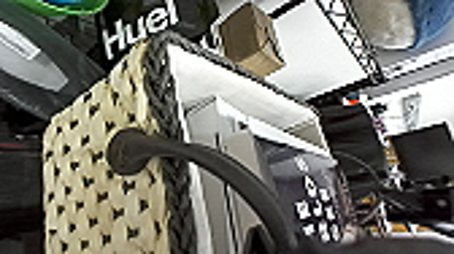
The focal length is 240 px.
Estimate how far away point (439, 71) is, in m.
1.647
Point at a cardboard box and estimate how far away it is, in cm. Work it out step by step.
Location: (249, 33)
Opposite edges: (228, 17), (278, 67)
Size in pixels = sqrt((278 - 228)**2 + (67 - 17)**2) = 71 px
Real size ~ 19.6 cm
Depth = focal length * real size / size in pixels = 240 * 19.6 / 71 = 66.3 cm
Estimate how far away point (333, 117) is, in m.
1.443
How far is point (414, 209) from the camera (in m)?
0.397
